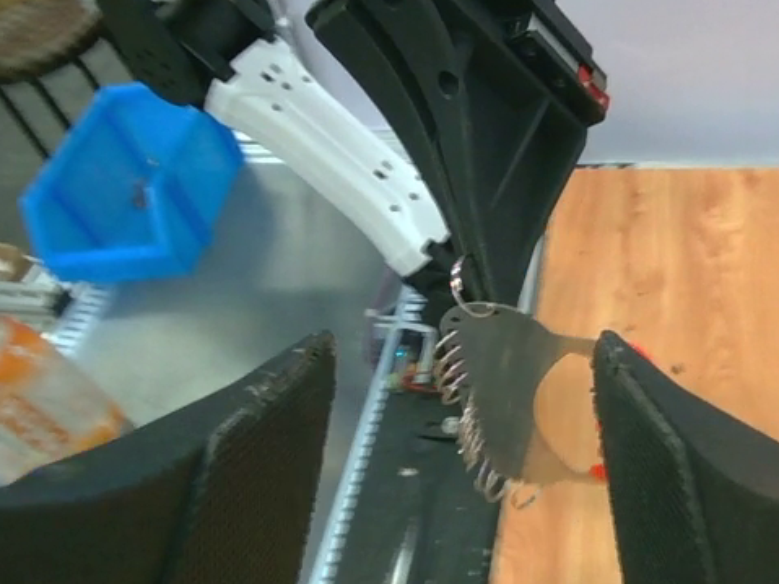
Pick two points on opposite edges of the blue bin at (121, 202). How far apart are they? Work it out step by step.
True size ~ 18.7 cm
Edge pixels: (53, 156), (212, 235)
Apparent size = sqrt((212 - 53)**2 + (235 - 156)**2) = 178 px
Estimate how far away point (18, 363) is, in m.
0.524
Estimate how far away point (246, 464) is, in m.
0.091
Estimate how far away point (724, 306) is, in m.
0.629
